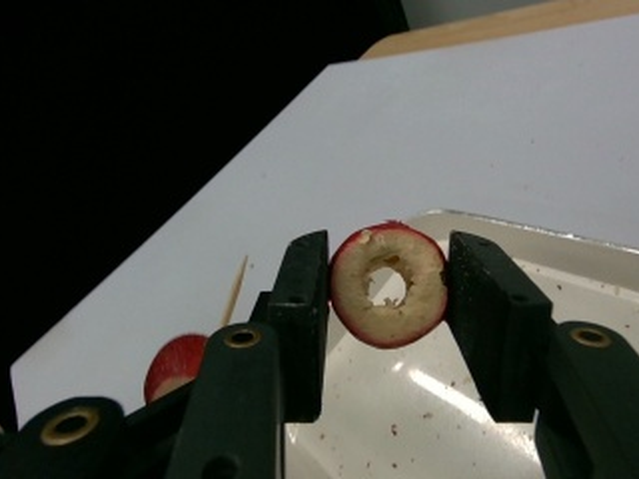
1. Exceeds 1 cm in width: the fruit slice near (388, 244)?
yes
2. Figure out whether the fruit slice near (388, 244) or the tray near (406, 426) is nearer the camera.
The fruit slice is closer.
